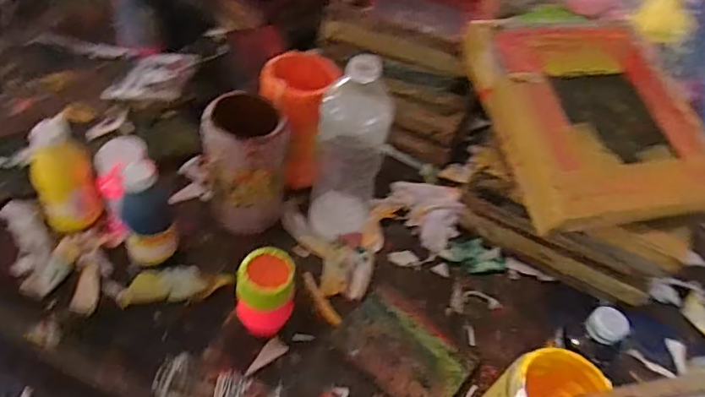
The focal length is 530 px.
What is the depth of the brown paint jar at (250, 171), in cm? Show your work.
Endpoints: (243, 91), (243, 234)
Physical size ~ 17.1 cm
Size in pixels = 234 - 91 = 143 px
Distance from the camera = focal length * physical size / size in pixels = 530 * 17.1 / 143 = 63.4 cm
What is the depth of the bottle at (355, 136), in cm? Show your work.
Endpoints: (370, 54), (325, 238)
Physical size ~ 22.1 cm
Size in pixels = sqrt((370 - 325)**2 + (238 - 54)**2) = 189 px
Distance from the camera = focal length * physical size / size in pixels = 530 * 22.1 / 189 = 62.0 cm
